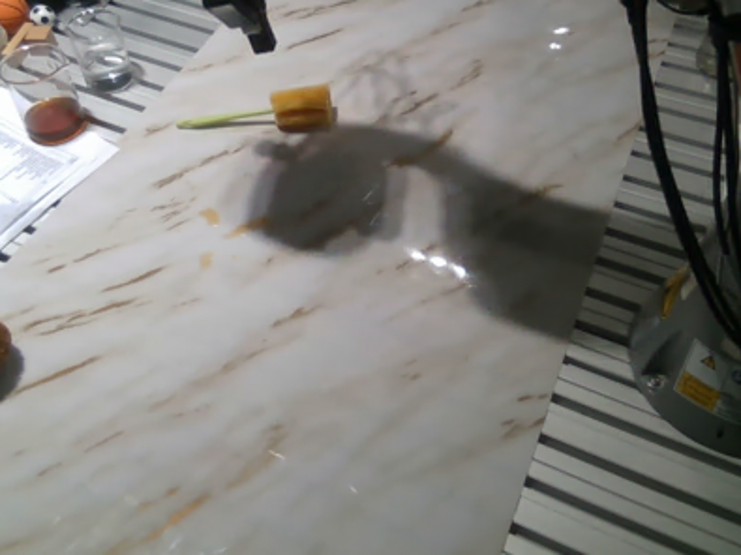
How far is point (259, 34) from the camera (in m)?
0.82
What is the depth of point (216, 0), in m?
0.74
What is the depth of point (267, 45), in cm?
83.3
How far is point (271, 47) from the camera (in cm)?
83.4
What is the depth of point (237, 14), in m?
0.77
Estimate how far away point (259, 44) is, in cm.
82.4
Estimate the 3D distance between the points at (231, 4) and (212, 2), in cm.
1.6
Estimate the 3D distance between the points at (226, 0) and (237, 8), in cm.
1.8
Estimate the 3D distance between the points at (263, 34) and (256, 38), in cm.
0.9
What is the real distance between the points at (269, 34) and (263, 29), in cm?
1.2
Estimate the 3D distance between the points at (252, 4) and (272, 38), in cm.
5.5
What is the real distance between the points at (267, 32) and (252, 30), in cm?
1.5
